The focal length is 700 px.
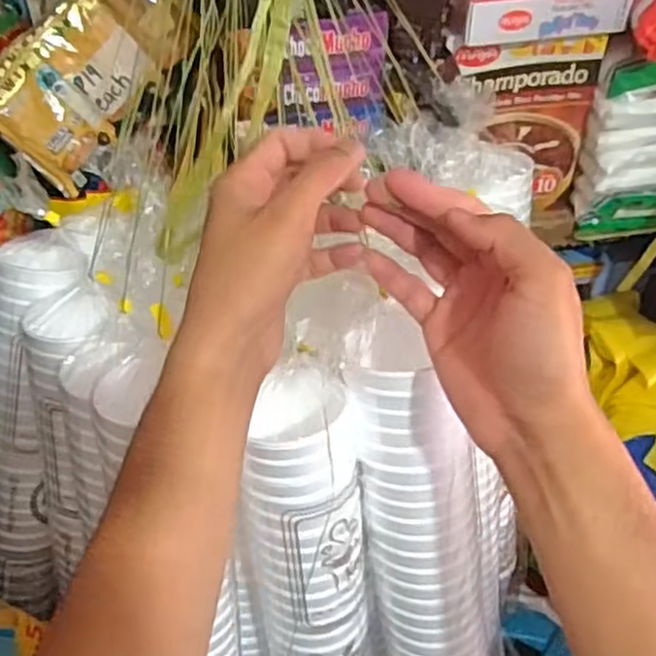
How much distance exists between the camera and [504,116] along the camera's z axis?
2.343 feet

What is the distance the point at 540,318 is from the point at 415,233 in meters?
0.099

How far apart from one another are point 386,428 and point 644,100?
1.465ft

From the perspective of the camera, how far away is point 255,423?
0.476m

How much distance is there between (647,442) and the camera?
821 millimetres

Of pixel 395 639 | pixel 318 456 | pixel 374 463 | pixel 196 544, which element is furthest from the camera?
pixel 395 639

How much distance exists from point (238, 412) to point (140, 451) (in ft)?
0.169

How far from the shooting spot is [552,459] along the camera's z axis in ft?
1.093

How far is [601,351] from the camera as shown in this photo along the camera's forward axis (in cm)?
80.9

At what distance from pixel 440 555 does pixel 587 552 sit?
164 mm

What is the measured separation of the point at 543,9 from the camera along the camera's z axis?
2.076 feet

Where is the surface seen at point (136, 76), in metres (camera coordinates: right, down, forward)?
(-0.181, -0.235, 0.636)

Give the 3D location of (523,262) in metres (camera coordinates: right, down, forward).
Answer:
(0.086, -0.030, 0.324)

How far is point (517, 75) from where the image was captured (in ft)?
2.249

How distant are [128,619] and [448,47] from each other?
1.842ft

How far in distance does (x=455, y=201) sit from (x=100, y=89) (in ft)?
1.379

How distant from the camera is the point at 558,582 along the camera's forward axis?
0.343 metres

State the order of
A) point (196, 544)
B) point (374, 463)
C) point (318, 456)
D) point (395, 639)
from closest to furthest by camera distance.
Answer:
1. point (196, 544)
2. point (318, 456)
3. point (374, 463)
4. point (395, 639)

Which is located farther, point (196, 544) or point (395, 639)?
point (395, 639)

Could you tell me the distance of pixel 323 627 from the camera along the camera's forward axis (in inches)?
19.29

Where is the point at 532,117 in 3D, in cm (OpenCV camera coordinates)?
(20.0, -21.1, 72.0)

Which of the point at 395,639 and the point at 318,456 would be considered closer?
the point at 318,456
